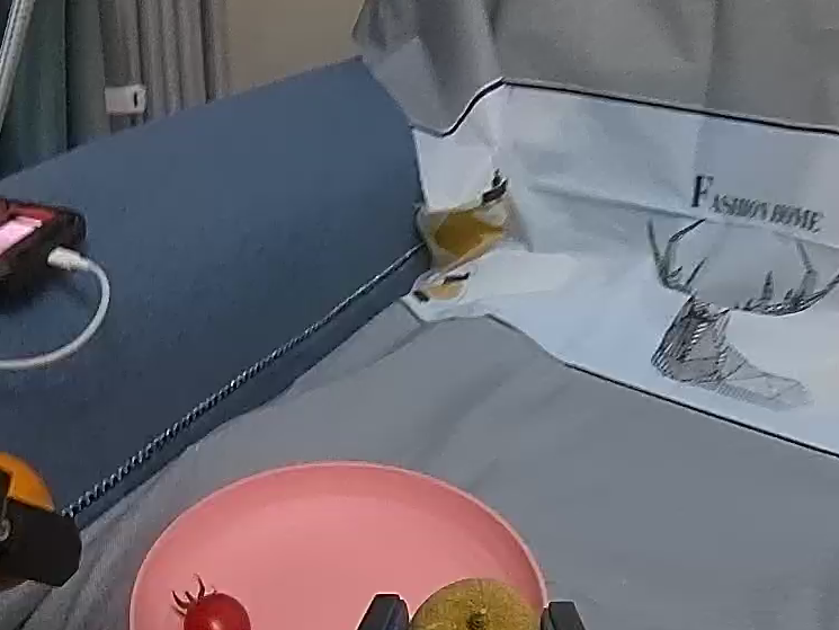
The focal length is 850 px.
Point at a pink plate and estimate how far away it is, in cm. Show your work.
Location: (305, 543)
Edges: (129, 603), (500, 516)
Apparent size = √((500 − 129)² + (603 − 516)²) = 381 px
Actual size ≈ 19.3 cm
Depth = focal length × actual size / apparent size = 850 × 19.3 / 381 = 43.1 cm
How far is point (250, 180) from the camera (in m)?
0.52
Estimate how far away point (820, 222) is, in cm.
61.9
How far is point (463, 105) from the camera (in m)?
0.67
